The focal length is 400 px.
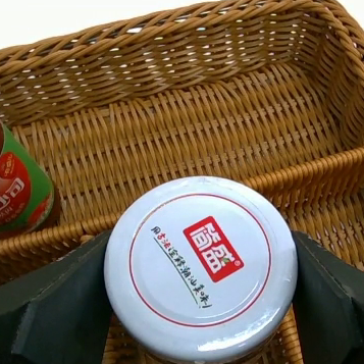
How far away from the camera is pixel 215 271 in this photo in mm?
114

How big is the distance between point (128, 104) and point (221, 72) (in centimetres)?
7.1

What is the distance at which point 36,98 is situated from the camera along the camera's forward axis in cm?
28.0

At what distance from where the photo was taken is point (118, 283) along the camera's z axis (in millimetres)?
115

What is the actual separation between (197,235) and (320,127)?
0.187 m

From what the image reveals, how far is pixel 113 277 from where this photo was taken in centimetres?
11.7

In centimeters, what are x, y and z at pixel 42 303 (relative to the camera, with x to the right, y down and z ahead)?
(-3.0, 2.6, 8.6)

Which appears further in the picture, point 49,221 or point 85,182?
point 85,182

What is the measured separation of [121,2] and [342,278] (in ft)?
1.076

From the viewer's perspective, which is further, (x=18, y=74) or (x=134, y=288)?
(x=18, y=74)

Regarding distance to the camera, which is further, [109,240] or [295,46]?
[295,46]

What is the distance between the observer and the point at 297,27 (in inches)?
10.57

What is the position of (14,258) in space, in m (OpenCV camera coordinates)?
(-0.086, 0.040, 0.211)

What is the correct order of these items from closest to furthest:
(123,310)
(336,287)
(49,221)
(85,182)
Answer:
(336,287) → (123,310) → (49,221) → (85,182)

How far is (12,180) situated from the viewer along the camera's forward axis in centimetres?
20.6

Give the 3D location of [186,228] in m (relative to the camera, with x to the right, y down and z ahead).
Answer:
(0.001, 0.015, 0.123)

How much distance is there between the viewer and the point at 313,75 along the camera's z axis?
28.6 centimetres

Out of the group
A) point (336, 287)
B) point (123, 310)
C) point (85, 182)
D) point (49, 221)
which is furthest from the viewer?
point (85, 182)

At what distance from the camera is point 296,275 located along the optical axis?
0.115m

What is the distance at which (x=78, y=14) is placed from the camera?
34.9cm

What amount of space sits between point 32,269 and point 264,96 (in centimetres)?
19.2

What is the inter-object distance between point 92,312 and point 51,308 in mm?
29

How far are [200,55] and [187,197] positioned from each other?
174mm
